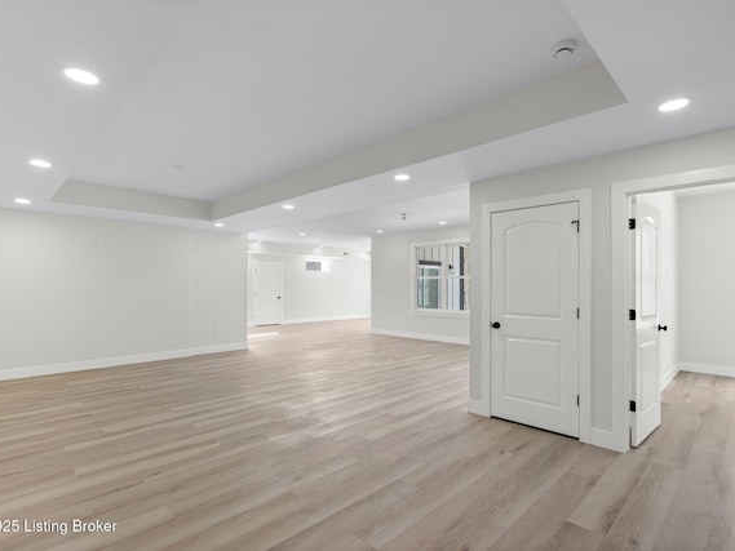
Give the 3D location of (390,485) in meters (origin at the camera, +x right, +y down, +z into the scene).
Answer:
(0.15, 1.36, 2.55)

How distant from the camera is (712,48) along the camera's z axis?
1660mm

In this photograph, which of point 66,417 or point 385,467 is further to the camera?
point 66,417

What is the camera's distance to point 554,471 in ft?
8.82

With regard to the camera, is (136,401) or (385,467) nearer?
(385,467)

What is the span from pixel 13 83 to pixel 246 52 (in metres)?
1.22

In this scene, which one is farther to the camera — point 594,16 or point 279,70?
point 279,70

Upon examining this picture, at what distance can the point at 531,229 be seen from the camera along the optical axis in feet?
11.7

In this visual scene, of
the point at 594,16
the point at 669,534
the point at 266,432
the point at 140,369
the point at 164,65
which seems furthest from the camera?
the point at 140,369

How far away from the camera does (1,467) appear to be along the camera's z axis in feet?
9.58

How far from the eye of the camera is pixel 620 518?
2.15m

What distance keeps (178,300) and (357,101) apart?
5787 millimetres

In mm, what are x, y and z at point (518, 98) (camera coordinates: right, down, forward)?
(1039, -1212, 2658)

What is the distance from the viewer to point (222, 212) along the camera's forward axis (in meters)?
6.33

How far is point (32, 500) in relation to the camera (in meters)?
2.47

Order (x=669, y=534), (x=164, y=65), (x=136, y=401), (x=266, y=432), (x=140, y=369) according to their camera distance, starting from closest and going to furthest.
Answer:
(x=669, y=534), (x=164, y=65), (x=266, y=432), (x=136, y=401), (x=140, y=369)

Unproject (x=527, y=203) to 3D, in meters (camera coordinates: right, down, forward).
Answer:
(1.48, -0.66, 3.56)

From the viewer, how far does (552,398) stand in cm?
339

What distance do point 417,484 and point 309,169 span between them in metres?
3.46

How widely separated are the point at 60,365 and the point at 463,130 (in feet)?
21.6

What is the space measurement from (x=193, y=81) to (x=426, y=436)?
10.5ft

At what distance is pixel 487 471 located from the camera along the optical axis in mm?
2708

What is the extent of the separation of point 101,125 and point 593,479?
410cm
